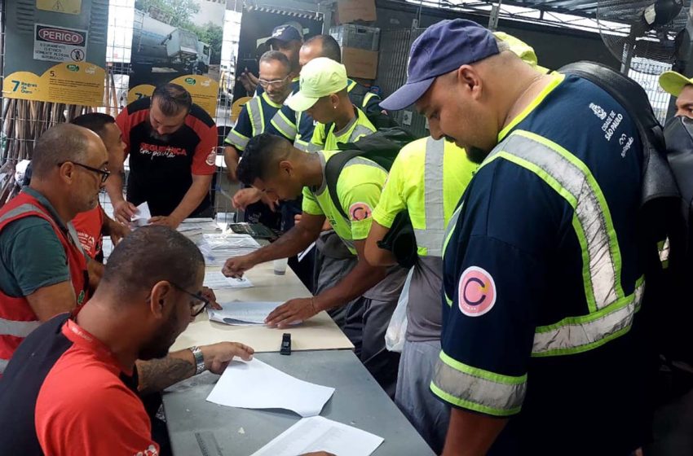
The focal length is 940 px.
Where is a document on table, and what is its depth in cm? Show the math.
Pixel: (267, 390)
Edges: (217, 382), (331, 396)
Apparent size = √((331 − 217)² + (396 − 382)²) = 115 px
Actual size ≈ 27.0 cm
Depth = focal length × actual size / apparent size = 940 × 27.0 / 115 = 220.7 cm
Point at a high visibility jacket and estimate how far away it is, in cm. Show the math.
Pixel: (551, 279)
Edges: (538, 452), (564, 77)
Apparent size = √((564 − 538)² + (452 − 77)²) = 376 px
Actual size ≈ 67.3 cm
Depth = focal length × actual size / apparent size = 940 × 67.3 / 376 = 168.2 cm
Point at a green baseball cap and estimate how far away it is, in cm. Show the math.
Pixel: (317, 82)
Edges: (289, 107), (341, 63)
Apparent size = √((341 − 289)² + (107 − 63)²) = 68 px
Actual size ≈ 23.2 cm
Depth = focal length × actual size / apparent size = 940 × 23.2 / 68 = 320.7 cm
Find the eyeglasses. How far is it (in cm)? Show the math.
Pixel: (93, 169)
Edges: (59, 163), (109, 175)
Apparent size = √((109 − 59)² + (175 − 163)²) = 51 px
Actual size ≈ 13.5 cm
Depth = focal length × actual size / apparent size = 940 × 13.5 / 51 = 248.8 cm
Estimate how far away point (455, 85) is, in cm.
176.2
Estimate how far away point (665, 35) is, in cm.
335.3
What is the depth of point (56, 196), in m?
2.33
